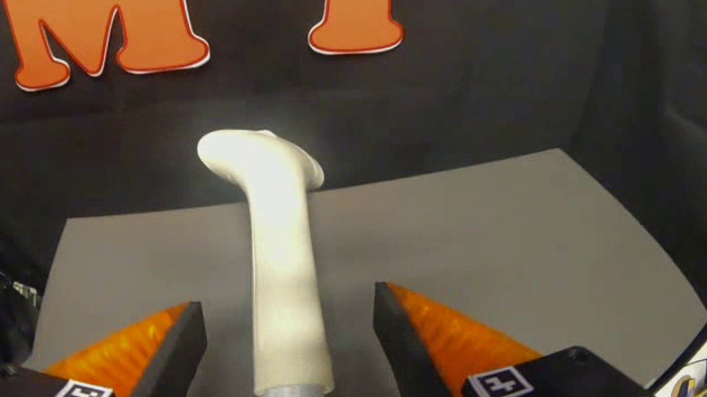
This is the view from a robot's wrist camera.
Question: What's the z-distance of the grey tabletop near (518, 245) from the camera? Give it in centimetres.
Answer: It's about 26.8 cm away.

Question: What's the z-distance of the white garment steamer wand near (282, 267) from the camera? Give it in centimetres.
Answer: It's about 17.3 cm away.

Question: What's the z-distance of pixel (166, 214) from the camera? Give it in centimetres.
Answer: It's about 26.5 cm away.

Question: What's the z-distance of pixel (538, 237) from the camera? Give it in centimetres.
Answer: It's about 27.6 cm away.

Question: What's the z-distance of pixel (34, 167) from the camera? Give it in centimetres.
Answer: It's about 54.9 cm away.

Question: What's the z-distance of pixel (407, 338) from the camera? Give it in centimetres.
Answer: It's about 11.9 cm away.

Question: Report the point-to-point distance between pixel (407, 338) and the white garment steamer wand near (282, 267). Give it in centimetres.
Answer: Just about 7.8 cm.

